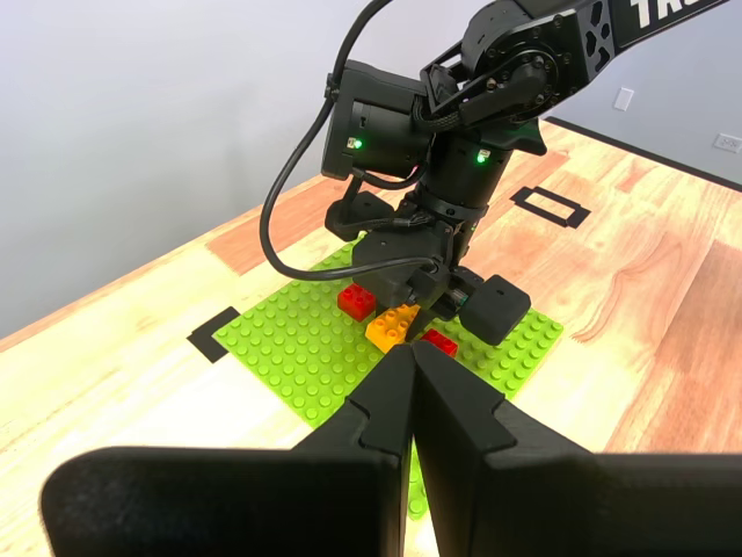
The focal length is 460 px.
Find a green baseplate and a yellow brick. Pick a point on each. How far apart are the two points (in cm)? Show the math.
Green baseplate: pixel (305, 348), depth: about 44.1 cm
Yellow brick: pixel (385, 331), depth: about 43.5 cm
Offset in the image plane: about 7.9 cm
Depth offset = 44.1 - 43.5 = 0.6 cm
Total distance = sqrt(offset in the image plane^2 + depth offset^2) = sqrt(7.9^2 + 0.6^2) = 7.9 cm
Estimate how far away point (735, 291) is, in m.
0.52
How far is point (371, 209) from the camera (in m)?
0.40
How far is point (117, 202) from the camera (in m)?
1.01
